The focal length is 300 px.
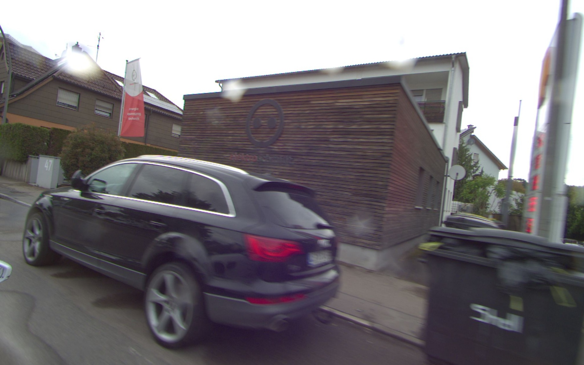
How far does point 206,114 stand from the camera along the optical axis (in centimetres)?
904

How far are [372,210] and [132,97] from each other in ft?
50.8

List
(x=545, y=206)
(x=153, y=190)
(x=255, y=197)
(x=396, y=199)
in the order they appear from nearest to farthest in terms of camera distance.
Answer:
(x=255, y=197)
(x=153, y=190)
(x=545, y=206)
(x=396, y=199)

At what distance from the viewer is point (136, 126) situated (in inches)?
654

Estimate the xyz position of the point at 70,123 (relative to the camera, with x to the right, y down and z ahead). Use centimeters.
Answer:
(-1508, -437, 2030)

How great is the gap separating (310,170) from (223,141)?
2995 mm

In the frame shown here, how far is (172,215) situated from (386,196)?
4481mm

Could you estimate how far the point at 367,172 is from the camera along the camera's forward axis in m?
6.35

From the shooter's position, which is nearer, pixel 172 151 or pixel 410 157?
pixel 410 157

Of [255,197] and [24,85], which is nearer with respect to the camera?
[255,197]

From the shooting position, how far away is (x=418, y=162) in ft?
28.5

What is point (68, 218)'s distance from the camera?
3.84 meters

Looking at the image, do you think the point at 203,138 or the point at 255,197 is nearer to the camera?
the point at 255,197

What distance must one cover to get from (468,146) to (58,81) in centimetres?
4332

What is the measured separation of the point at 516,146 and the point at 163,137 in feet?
83.2

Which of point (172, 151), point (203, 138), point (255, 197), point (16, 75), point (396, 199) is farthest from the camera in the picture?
point (172, 151)

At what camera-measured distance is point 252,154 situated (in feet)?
26.1

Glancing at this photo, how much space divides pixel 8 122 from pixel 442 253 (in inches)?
944

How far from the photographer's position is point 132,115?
16.4 m

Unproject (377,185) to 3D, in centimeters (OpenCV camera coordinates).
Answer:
(176, -11, 626)

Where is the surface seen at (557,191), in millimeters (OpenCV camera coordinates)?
(4716, 7, 5346)

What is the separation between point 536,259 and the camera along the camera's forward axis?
2.31 metres

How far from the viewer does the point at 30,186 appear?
1437cm
